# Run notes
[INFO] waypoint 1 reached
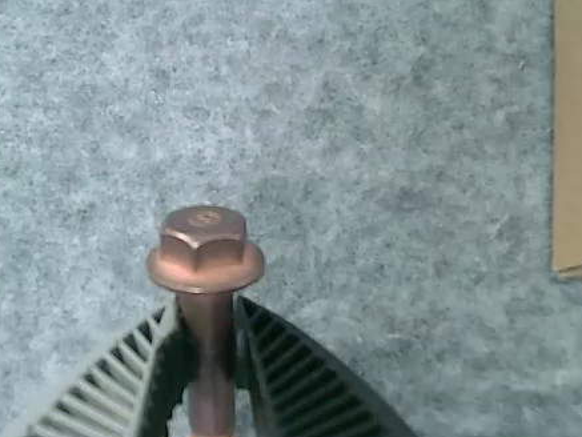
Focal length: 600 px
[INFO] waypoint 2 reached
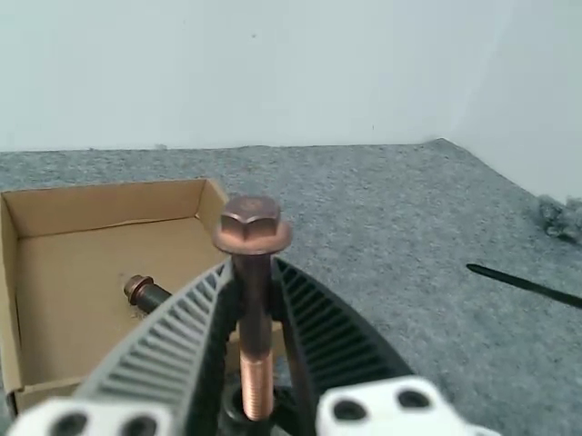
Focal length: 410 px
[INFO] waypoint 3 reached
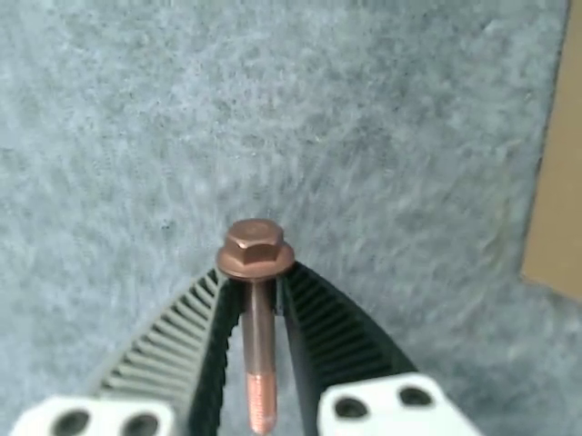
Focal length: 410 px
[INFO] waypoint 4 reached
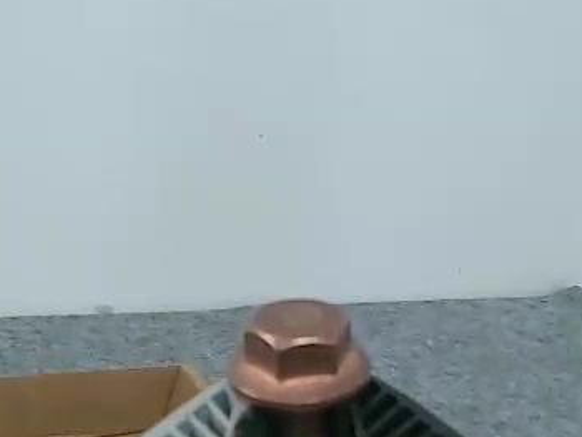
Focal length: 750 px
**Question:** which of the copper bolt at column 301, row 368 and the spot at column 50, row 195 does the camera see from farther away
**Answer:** The spot at column 50, row 195.

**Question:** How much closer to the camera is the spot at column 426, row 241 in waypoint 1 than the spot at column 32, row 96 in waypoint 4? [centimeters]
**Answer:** 38.5 cm.

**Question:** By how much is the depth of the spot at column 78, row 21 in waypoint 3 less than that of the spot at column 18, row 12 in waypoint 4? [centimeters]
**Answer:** 38.6 cm.

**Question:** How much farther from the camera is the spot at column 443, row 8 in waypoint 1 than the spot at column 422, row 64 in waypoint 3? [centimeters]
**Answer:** 4.0 cm.

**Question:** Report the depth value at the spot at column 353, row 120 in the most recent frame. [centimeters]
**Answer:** Around 65.4 cm.

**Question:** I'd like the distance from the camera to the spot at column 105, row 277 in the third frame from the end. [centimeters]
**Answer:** Around 31.3 cm.

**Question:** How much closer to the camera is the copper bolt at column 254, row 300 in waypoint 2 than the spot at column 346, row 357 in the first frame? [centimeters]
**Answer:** 2.5 cm.

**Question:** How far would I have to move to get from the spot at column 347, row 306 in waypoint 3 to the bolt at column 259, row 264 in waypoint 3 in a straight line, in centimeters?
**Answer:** Around 2.5 cm.

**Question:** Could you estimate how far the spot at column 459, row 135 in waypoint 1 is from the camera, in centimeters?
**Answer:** Around 16.1 cm.

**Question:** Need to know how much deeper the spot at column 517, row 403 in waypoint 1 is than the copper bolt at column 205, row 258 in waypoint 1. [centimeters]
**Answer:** Around 4.2 cm.

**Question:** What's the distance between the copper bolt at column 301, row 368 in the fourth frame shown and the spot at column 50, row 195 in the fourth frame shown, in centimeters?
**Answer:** Around 49.7 cm.

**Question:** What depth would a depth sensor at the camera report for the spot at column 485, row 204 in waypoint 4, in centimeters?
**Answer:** Around 76.2 cm.

